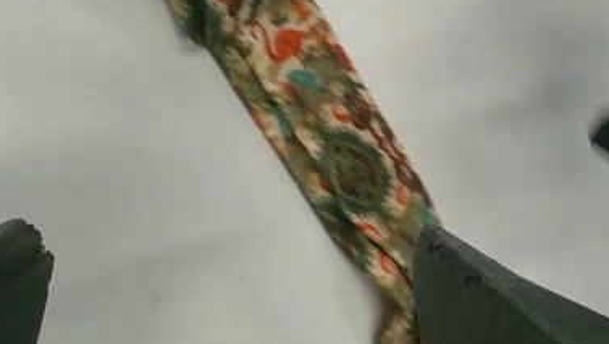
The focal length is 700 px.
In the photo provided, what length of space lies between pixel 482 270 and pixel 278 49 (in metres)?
0.161

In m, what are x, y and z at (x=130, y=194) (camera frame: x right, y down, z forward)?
(-0.058, 0.007, 0.229)

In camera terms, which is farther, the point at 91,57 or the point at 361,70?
the point at 361,70

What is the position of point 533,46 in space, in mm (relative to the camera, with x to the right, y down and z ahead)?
(120, -67, 379)

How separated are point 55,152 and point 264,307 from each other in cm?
9.9

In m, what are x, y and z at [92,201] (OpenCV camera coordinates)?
(-0.068, 0.009, 0.221)

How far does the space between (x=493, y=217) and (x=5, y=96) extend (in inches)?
9.48

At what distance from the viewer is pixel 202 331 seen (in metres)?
0.247

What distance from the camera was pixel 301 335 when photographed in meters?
0.275

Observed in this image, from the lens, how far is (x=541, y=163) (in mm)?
382

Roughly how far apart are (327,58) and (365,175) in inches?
1.92

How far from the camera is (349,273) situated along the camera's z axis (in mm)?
293

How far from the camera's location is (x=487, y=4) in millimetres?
353

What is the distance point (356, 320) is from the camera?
0.294 m

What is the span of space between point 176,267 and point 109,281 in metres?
0.025

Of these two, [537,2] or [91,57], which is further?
[537,2]

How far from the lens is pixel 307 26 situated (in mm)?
267

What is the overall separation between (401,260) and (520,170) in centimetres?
11.2

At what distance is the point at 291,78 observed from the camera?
0.861 ft

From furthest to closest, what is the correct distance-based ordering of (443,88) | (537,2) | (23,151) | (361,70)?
(537,2) > (443,88) > (361,70) > (23,151)

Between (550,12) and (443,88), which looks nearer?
(443,88)

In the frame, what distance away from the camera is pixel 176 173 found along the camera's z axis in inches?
9.48

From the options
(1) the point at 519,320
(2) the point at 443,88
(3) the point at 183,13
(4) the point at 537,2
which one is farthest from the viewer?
(4) the point at 537,2
